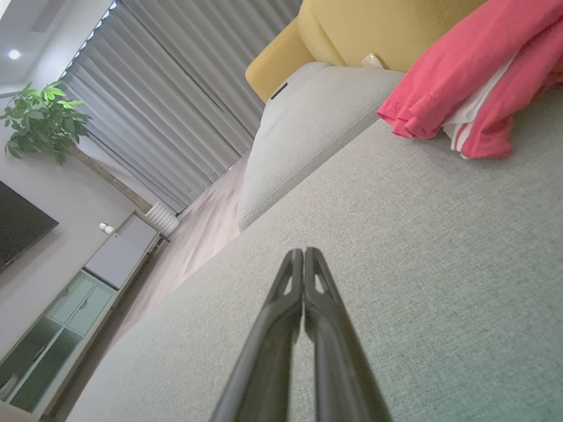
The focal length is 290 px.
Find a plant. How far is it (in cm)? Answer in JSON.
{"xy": [43, 118], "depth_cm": 262.0}
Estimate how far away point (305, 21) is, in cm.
174.3
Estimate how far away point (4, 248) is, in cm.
206.9
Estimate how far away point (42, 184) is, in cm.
274.1
